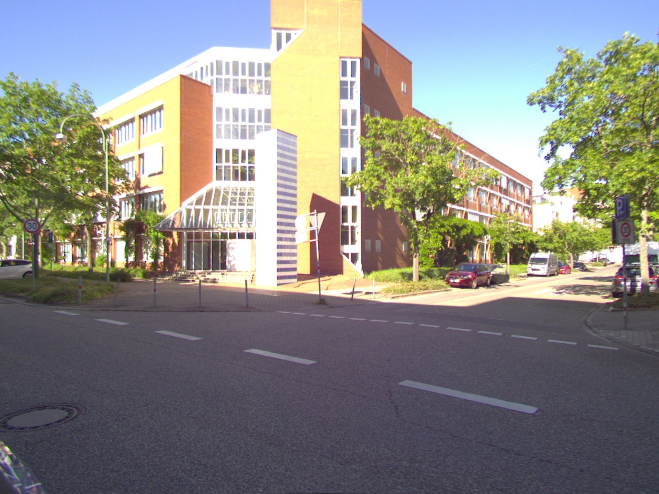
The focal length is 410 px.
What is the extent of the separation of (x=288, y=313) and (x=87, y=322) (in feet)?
18.2

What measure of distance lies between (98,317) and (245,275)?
17273 mm

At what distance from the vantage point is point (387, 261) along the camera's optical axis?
113ft

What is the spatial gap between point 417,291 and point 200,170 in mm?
20537

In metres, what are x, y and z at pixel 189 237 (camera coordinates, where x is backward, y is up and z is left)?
(-31.54, 0.71, 10.76)

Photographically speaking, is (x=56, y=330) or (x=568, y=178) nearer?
(x=56, y=330)

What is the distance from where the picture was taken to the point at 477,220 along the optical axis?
51409mm

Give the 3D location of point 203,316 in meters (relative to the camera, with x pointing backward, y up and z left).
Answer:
(-11.84, -1.95, 3.64)

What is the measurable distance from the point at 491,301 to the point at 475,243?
2861 cm

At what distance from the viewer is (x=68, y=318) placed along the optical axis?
11184 millimetres

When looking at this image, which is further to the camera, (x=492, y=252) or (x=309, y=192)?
(x=492, y=252)

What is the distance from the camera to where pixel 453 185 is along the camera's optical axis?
752 inches

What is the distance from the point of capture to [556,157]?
15.0 metres

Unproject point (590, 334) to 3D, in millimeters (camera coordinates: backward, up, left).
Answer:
(-9618, -1962, -6067)

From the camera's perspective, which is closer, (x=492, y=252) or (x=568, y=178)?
(x=568, y=178)

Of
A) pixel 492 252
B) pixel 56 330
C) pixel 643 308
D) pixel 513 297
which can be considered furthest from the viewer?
pixel 492 252

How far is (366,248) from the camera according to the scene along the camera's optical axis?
3181 centimetres

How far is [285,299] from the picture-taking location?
55.6ft

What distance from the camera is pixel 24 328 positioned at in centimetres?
921

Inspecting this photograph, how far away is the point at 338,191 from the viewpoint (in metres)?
28.5

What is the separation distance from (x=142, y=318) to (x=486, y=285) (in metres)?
21.8

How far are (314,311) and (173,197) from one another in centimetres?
2197

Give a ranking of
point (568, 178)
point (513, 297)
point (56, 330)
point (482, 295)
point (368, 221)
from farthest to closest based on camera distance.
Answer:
point (368, 221) → point (482, 295) → point (513, 297) → point (568, 178) → point (56, 330)
